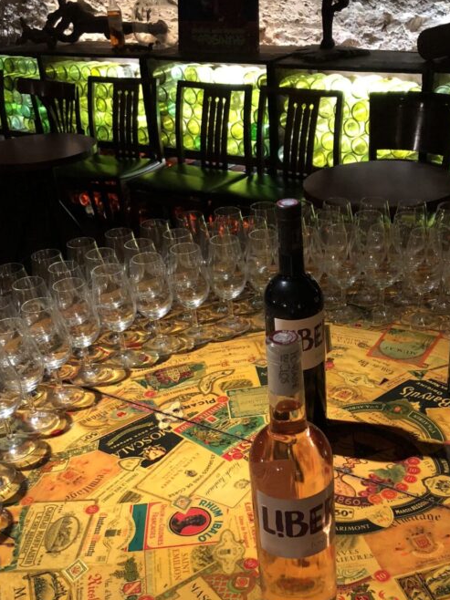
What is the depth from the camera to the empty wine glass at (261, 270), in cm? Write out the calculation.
Edges: (260, 228), (260, 304)
True size across the line of sight: about 12.8 cm
Size in the image = 304 - 228 = 76 px
Focal length: about 760 px
Distance from the camera = focal length * true size / size in the image = 760 * 12.8 / 76 = 128.0 cm
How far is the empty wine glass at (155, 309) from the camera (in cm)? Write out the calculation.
Edges: (143, 252), (168, 355)
True size across the line of sight: about 17.2 cm
Size in the image = sqrt((168 - 143)^2 + (355 - 252)^2) = 106 px
Distance from the camera = focal length * true size / size in the image = 760 * 17.2 / 106 = 123.3 cm
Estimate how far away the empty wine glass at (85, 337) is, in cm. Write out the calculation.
Edges: (64, 277), (103, 385)
True size across the line of sight: about 17.4 cm
Size in the image = sqrt((103 - 64)^2 + (385 - 277)^2) = 115 px
Distance from the camera = focal length * true size / size in the image = 760 * 17.4 / 115 = 115.0 cm
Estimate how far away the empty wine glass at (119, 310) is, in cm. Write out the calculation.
Edges: (104, 264), (133, 369)
True size across the line of sight: about 17.1 cm
Size in the image = sqrt((133 - 104)^2 + (369 - 264)^2) = 109 px
Distance from the camera = focal length * true size / size in the image = 760 * 17.1 / 109 = 119.2 cm
